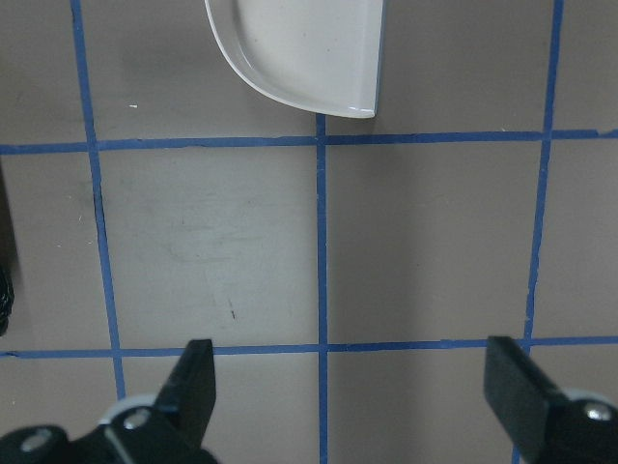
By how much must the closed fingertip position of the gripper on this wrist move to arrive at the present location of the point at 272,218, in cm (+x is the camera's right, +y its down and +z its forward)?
(-5.9, -5.1, 33.2)

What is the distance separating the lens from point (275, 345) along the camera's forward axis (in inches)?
20.62

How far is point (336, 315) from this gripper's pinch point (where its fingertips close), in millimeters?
363

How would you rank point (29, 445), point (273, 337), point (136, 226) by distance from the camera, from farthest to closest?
point (273, 337)
point (136, 226)
point (29, 445)

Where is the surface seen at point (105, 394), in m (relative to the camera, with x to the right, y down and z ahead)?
(-0.249, 0.194, 0.532)

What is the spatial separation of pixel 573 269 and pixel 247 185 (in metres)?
0.377

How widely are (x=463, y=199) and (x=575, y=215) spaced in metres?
0.128

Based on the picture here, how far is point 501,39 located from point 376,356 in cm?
36.8

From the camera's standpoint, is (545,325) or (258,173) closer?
(258,173)

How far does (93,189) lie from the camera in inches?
18.91

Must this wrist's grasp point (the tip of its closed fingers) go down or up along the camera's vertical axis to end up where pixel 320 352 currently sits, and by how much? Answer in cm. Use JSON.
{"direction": "down", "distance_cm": 10.3}

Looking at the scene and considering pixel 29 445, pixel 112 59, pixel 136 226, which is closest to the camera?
pixel 29 445

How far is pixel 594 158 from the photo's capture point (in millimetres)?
485

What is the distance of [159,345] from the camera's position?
20.49 inches

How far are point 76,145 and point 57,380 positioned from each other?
27.6 cm

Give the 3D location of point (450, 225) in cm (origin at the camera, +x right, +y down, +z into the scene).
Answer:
(14.7, -0.6, 49.7)

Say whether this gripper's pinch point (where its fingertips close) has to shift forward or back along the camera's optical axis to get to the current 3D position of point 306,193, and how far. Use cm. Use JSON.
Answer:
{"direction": "forward", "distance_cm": 32.7}

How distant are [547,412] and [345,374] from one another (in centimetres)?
44.7

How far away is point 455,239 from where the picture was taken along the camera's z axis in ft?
1.643

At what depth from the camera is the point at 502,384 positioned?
128mm

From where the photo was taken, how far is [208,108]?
465 millimetres

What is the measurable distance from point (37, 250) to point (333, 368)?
357 millimetres

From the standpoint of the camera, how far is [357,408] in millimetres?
544

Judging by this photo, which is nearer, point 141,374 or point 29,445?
point 29,445

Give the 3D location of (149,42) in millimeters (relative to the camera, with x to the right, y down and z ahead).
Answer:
(-167, -188, 450)

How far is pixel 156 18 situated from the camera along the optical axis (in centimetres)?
44.5

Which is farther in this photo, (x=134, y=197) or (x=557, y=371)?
(x=557, y=371)
